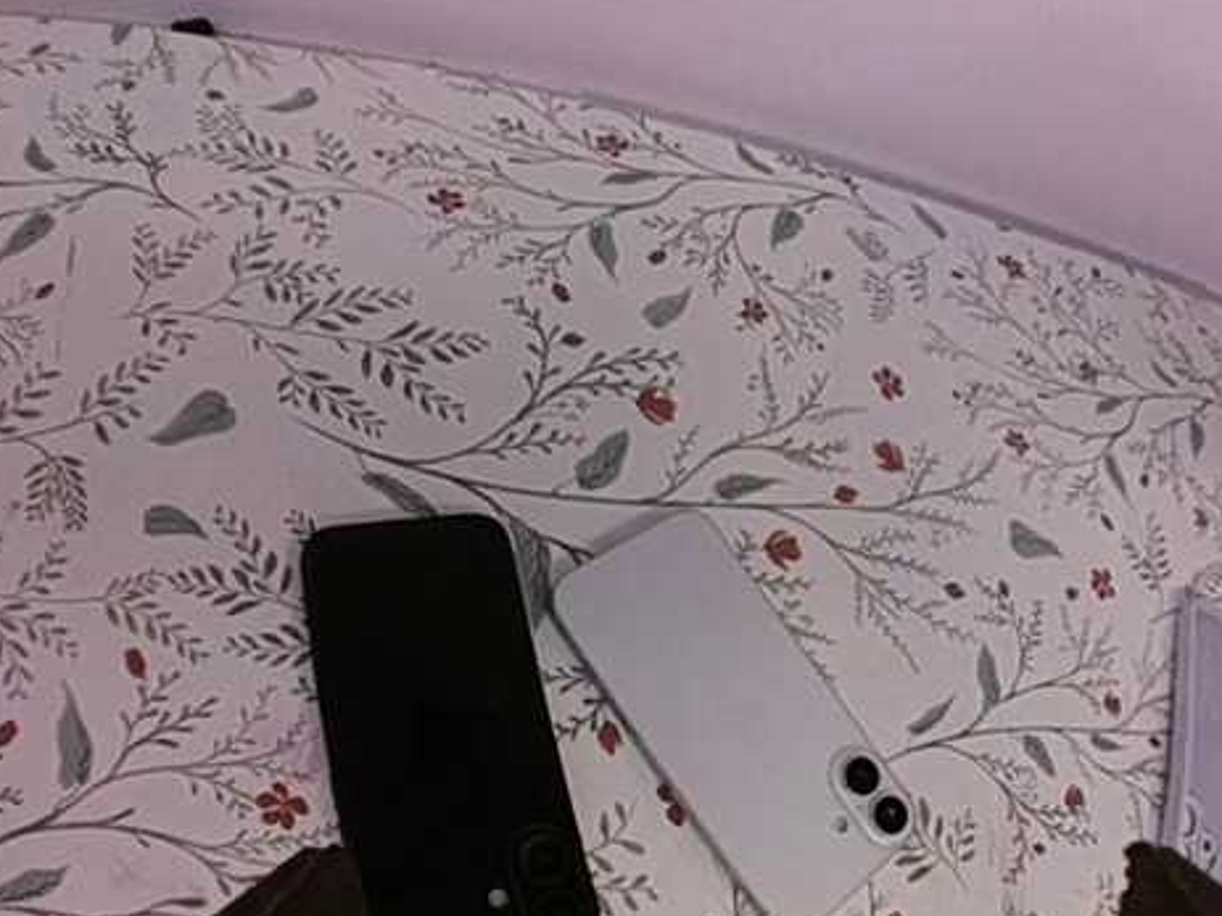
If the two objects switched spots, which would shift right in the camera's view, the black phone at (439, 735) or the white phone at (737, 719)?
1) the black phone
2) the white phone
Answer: 1) the black phone
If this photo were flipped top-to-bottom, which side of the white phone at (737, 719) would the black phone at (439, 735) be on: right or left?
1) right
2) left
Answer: 2) left
